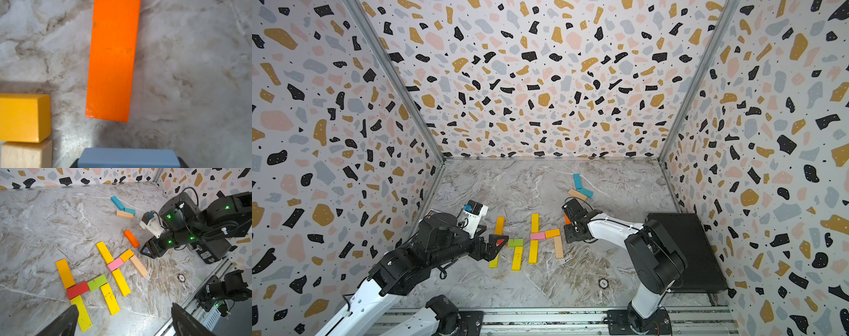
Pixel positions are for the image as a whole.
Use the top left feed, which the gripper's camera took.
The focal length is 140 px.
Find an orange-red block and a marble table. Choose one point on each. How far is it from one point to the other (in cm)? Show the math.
Orange-red block: pixel (113, 44), depth: about 8.8 cm
Marble table: pixel (234, 70), depth: about 10.1 cm
Offset in the image plane: about 8.7 cm
Depth offset = 10.1 - 8.8 = 1.3 cm
Distance = sqrt(offset in the image plane^2 + depth offset^2) = sqrt(8.7^2 + 1.3^2) = 8.8 cm
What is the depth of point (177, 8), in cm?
9.8
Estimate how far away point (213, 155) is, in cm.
10.6
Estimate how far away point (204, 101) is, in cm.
10.3
